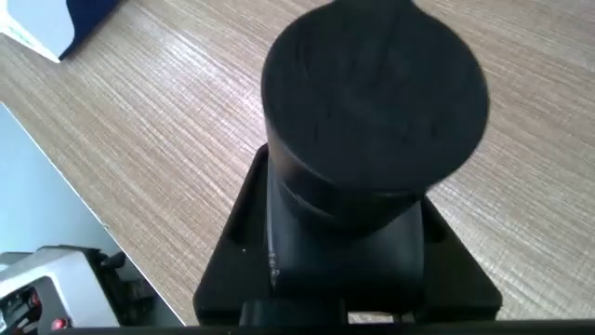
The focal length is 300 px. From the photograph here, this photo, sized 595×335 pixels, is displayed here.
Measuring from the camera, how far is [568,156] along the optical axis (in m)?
0.161

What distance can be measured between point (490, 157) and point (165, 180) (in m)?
0.198

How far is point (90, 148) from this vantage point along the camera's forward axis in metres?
0.218

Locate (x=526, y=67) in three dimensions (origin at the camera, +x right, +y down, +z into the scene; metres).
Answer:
(0.139, -0.061, 0.182)

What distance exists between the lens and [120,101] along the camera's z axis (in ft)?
0.747

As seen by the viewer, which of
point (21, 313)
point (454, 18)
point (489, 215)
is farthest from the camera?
point (21, 313)

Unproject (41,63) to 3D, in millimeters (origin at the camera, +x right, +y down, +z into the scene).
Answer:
(-219, -89, 255)

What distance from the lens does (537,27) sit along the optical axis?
189 mm

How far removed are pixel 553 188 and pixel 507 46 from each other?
3.65 inches

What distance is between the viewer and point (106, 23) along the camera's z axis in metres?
0.260

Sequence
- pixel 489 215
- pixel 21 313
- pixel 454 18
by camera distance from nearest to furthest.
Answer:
pixel 489 215 → pixel 454 18 → pixel 21 313

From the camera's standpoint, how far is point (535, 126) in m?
0.170

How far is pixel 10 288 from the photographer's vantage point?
0.637 m

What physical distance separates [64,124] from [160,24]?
0.358 feet

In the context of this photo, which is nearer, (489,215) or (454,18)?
(489,215)

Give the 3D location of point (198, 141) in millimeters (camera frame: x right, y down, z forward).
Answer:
(-67, -17, 204)

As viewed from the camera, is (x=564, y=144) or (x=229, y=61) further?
(x=229, y=61)

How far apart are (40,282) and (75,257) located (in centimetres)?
7.9

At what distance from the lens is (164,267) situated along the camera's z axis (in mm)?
179

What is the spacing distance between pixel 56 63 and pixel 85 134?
83 millimetres

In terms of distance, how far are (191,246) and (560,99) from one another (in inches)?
9.10

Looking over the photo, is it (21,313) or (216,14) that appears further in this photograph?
(21,313)

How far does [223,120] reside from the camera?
0.207 metres
